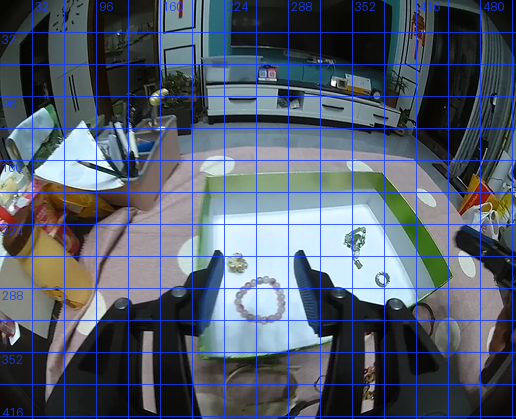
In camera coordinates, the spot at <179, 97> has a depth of 1.5 meters.
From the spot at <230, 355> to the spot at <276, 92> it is 1.7 meters.
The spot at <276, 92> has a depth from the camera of 1.5 meters.
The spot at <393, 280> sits 0.2 meters from the camera.
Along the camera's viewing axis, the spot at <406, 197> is 0.4 meters out.
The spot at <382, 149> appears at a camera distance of 1.6 meters.
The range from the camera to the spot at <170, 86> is 1.4 meters.
